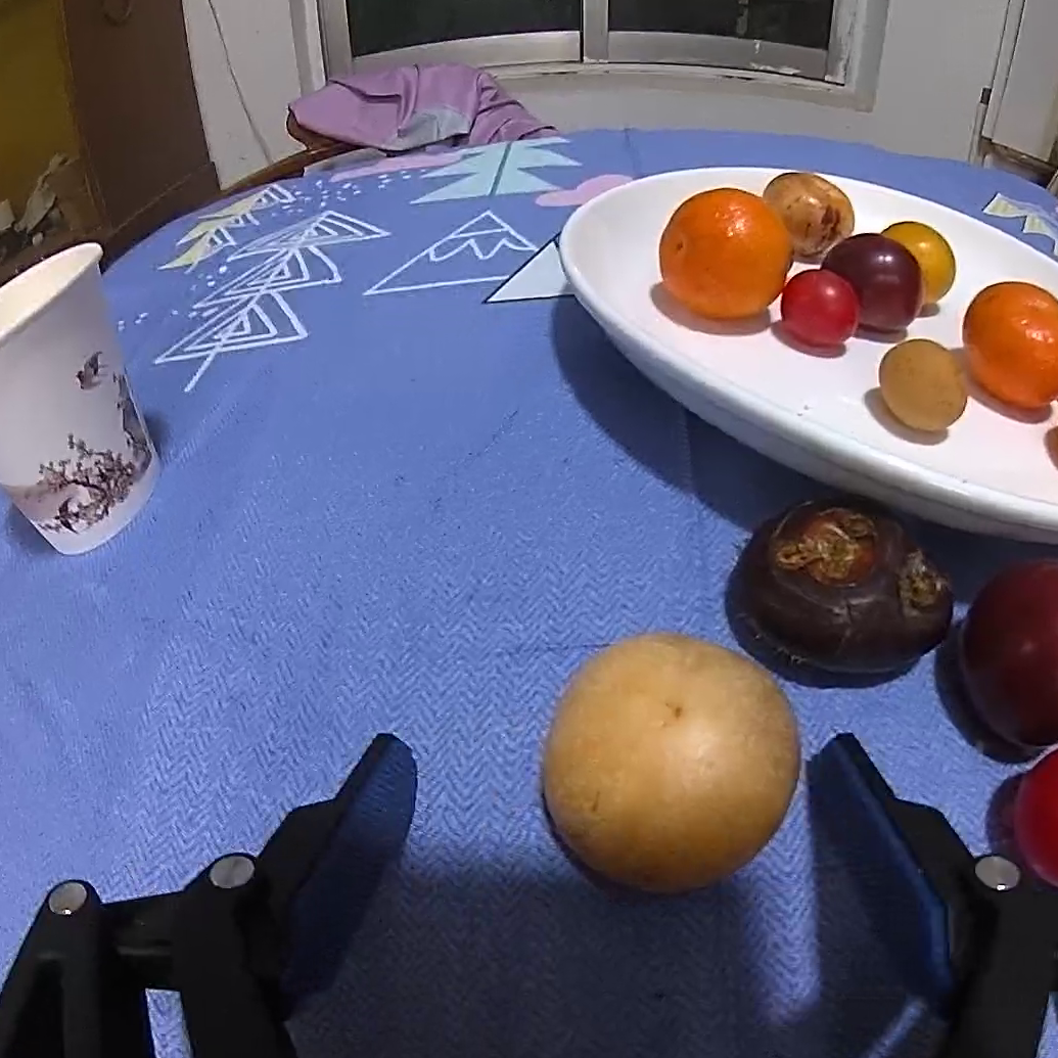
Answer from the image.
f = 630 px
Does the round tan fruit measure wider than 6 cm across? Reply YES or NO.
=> NO
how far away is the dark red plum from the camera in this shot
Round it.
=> 10 cm
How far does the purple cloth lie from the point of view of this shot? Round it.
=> 71 cm
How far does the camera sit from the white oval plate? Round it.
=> 13 cm
